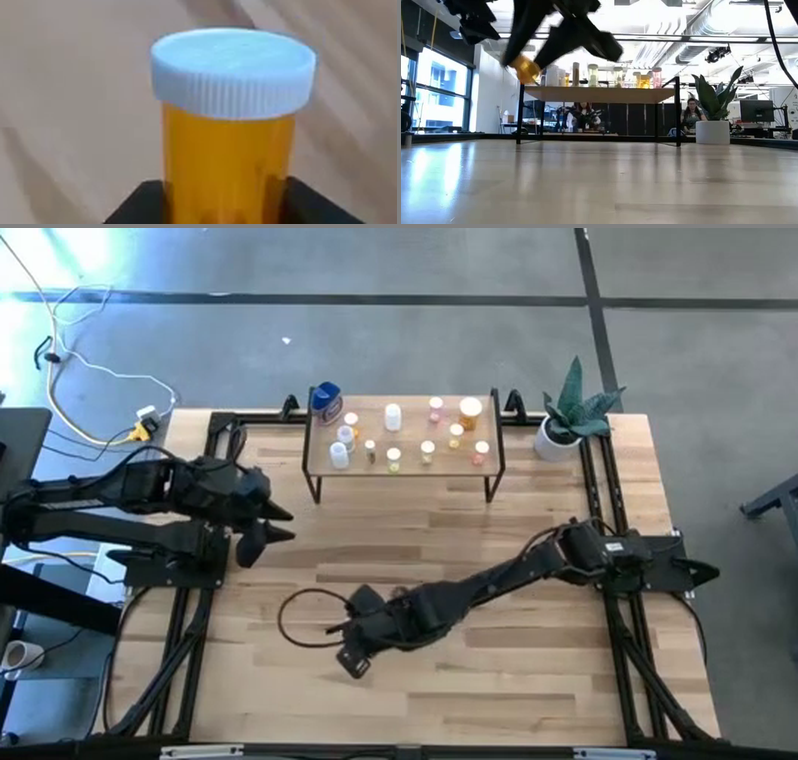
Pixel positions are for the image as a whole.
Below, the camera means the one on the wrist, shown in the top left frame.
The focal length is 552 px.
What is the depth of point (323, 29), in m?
0.19
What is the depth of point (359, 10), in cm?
19.2
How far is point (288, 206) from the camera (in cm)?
9.2
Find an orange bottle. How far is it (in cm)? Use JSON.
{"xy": [229, 209], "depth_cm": 8.8}
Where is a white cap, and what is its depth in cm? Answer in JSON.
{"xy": [235, 72], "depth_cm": 8.1}
